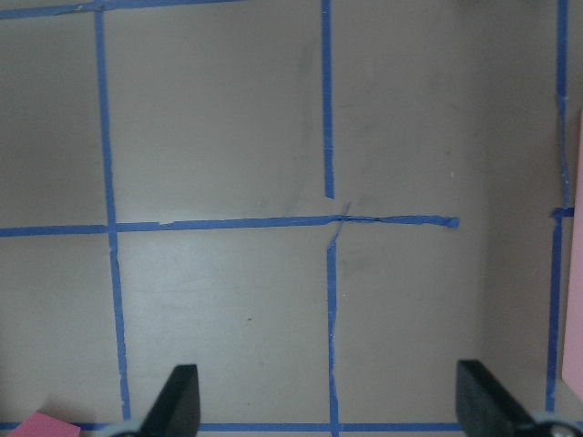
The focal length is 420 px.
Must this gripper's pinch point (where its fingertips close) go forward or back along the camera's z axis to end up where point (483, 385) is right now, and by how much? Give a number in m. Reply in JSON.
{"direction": "back", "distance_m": 0.035}

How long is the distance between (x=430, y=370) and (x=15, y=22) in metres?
0.59

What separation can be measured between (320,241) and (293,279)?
2.04 inches

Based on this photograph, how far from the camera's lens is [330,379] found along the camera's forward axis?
1.567 feet

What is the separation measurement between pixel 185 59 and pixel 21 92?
0.616 feet

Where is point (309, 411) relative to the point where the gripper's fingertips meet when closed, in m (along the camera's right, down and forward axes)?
(0.007, 0.162, 0.323)

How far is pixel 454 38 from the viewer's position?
1.407 ft

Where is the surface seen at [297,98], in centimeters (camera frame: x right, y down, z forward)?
(0.5, -12.8, 44.5)

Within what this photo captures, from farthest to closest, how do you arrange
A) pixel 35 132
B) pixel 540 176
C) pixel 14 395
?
pixel 14 395
pixel 35 132
pixel 540 176

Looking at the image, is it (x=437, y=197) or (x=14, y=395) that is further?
(x=14, y=395)

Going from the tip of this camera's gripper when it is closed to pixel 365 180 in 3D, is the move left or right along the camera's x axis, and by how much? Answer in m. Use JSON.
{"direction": "right", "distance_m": 0.066}

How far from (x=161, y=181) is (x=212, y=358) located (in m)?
0.21

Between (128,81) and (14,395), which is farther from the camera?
(14,395)

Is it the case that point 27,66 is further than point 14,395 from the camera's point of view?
No

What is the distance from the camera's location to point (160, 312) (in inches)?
18.94

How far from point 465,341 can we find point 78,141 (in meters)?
0.48

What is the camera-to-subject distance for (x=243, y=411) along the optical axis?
19.21 inches

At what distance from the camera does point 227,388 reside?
0.49 m

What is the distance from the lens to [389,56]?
1.426 feet

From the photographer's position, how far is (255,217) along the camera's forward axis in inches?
18.20

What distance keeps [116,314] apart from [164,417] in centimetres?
41.2

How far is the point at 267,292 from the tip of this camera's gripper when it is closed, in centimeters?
31.4

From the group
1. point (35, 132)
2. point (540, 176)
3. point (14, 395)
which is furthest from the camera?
point (14, 395)

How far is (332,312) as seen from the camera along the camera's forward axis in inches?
18.46

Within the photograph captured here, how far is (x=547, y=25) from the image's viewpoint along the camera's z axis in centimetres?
42.2

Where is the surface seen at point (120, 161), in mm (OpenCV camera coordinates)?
(-189, -64, 465)

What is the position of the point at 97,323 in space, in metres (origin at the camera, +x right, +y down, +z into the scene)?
(-0.225, 0.120, 0.487)
